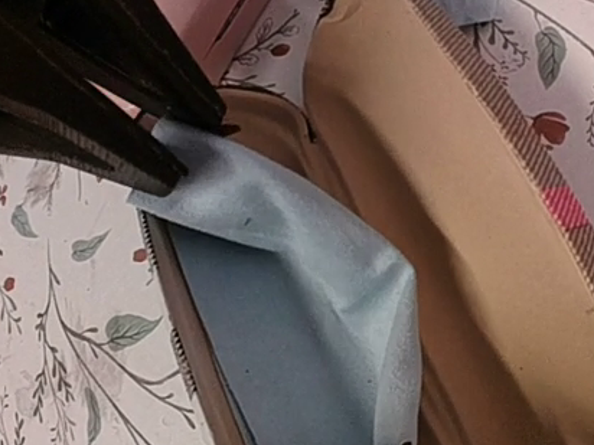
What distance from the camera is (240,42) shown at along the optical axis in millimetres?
188

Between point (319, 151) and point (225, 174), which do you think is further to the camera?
point (319, 151)

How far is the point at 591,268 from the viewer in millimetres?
79

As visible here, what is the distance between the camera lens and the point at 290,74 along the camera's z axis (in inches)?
7.00

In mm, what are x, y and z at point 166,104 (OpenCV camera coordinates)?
(-32, -28, 113)

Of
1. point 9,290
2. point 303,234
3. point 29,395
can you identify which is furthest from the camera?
point 9,290

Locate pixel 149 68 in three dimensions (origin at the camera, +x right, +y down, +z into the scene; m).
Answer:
(-0.034, -0.034, 0.105)

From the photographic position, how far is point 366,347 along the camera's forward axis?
11.6 cm

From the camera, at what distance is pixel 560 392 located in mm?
93

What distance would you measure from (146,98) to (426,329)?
0.305ft

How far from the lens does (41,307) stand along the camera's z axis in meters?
0.214

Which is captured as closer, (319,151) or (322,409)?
(322,409)

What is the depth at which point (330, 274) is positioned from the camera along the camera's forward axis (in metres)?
0.109

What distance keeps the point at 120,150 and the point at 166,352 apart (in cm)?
9.9

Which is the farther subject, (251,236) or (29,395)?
(29,395)

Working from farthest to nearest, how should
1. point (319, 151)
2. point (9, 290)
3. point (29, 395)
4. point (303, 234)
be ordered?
point (9, 290) > point (29, 395) > point (319, 151) > point (303, 234)

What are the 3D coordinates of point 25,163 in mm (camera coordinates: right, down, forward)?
(-152, -32, 246)

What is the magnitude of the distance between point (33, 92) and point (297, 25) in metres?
0.124

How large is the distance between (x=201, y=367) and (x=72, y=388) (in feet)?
0.375

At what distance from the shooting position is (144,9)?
97mm

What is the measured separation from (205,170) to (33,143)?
1.74 inches

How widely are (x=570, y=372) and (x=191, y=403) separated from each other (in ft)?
0.415

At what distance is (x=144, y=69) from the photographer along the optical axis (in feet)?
0.346
